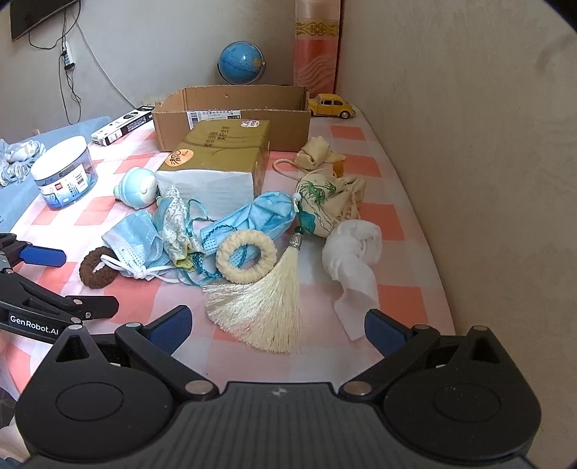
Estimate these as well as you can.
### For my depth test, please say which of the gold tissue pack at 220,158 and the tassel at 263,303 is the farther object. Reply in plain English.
It would be the gold tissue pack.

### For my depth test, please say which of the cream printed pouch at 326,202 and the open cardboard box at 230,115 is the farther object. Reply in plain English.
It would be the open cardboard box.

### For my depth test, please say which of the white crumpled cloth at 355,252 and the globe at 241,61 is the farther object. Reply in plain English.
It would be the globe.

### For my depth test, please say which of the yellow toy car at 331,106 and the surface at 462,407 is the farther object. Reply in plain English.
It would be the yellow toy car at 331,106.

